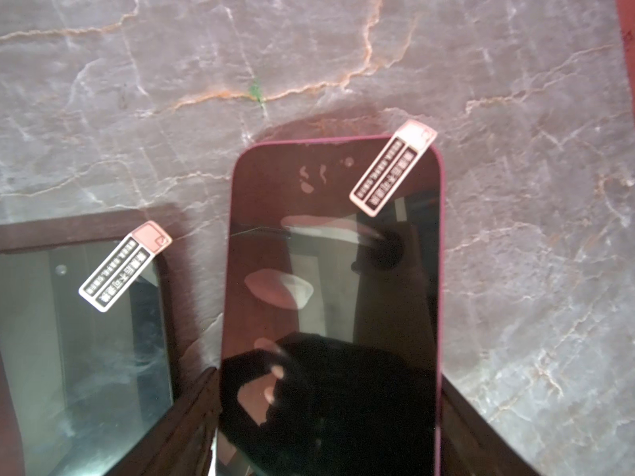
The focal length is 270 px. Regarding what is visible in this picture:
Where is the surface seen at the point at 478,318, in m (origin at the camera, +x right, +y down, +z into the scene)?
(0.072, 0.034, 0.121)

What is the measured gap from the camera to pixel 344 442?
0.267 ft

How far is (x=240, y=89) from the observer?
0.340 ft

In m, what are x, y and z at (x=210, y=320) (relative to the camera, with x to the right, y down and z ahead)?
(-0.040, 0.028, 0.100)

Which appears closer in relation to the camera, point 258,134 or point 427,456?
point 427,456

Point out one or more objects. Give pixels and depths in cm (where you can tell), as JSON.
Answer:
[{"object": "red-rimmed phone", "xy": [331, 268]}, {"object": "dark phone", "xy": [63, 351], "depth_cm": 8.5}]

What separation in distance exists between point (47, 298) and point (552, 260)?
0.203 metres

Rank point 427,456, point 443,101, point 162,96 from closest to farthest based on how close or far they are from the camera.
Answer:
point 427,456 < point 162,96 < point 443,101

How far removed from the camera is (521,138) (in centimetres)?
12.7

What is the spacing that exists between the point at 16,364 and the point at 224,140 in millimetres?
95

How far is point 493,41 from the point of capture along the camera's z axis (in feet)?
0.412

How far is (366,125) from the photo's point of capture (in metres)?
0.113

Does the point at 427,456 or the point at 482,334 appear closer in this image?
the point at 427,456

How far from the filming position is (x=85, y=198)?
9.3 cm

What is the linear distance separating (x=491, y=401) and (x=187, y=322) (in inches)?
5.26

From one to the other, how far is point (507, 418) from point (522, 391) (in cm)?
1.3

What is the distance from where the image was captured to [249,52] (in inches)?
4.12

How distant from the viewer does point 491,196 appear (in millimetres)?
124
